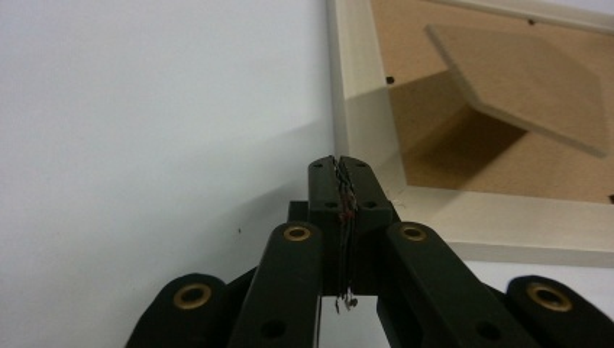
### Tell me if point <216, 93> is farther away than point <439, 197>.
yes

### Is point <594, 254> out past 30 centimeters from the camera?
no

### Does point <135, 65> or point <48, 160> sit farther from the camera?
point <135, 65>

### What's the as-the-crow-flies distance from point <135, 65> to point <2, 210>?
approx. 8.5 centimeters

